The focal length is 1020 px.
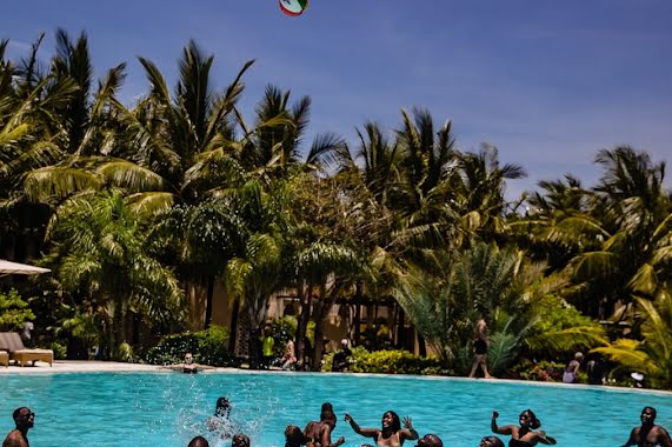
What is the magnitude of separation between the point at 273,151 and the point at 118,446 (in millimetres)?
18913

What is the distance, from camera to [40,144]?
29942mm

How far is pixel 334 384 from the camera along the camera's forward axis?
79.6 feet

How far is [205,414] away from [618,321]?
16052 mm

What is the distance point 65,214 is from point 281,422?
13322mm

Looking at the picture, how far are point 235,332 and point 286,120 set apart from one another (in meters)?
6.83

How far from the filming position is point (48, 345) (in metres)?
28.4

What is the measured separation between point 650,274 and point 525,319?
5169 millimetres

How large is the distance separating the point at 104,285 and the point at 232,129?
31.1 feet

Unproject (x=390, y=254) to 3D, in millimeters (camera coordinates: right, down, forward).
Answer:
(1650, 950, 30863)

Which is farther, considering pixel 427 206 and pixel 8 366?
pixel 427 206

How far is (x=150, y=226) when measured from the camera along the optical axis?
1146 inches

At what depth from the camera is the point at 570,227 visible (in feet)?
102

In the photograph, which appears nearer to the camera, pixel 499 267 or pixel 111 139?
pixel 499 267

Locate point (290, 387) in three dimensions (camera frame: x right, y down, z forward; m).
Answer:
(-1.05, 3.76, 23.22)

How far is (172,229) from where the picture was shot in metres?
27.8

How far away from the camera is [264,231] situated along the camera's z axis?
2723 cm

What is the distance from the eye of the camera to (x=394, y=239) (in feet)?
102

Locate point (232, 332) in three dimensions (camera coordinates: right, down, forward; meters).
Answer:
(-3.11, 3.27, 30.55)

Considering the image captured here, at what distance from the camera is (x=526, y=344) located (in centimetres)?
2652
